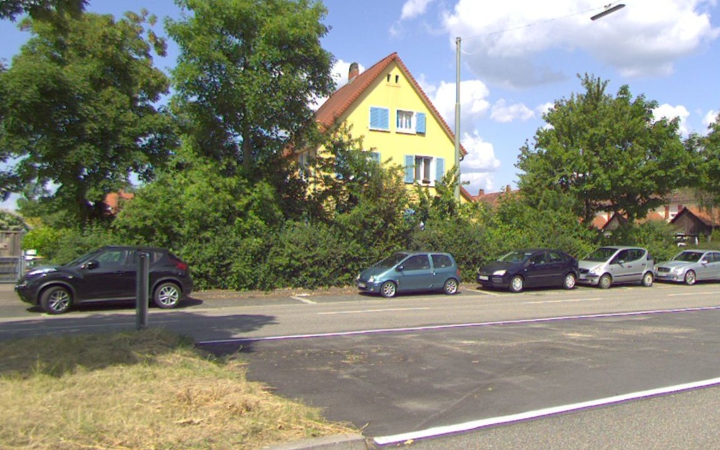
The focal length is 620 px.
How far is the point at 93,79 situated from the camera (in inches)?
769

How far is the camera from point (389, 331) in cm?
997

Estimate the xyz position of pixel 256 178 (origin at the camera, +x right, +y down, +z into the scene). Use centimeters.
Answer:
(-337, -147, 2072)

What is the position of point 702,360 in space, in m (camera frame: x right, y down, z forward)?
(3.96, 1.51, 6.79)

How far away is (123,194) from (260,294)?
494cm

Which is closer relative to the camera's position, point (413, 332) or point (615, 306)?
point (413, 332)

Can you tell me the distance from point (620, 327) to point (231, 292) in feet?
40.4

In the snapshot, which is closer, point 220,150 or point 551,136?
point 220,150

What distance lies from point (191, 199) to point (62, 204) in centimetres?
598

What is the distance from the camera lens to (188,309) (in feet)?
48.4

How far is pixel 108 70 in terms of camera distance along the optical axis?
769 inches

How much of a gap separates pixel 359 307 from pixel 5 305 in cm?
883

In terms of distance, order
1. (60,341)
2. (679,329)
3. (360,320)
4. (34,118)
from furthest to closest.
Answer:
(34,118), (360,320), (679,329), (60,341)

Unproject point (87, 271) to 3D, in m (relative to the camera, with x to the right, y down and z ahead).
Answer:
(-6.58, 1.11, 15.68)

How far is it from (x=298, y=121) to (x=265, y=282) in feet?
16.8

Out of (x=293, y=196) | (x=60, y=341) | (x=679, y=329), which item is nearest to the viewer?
(x=60, y=341)

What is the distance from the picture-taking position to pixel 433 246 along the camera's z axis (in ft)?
73.7

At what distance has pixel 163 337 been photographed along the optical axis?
7606 mm

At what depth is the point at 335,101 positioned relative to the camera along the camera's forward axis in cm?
3272

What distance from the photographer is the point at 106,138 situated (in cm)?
1880

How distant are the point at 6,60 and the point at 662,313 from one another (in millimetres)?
20093

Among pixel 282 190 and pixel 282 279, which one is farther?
pixel 282 190

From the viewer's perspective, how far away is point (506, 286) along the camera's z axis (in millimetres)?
21376
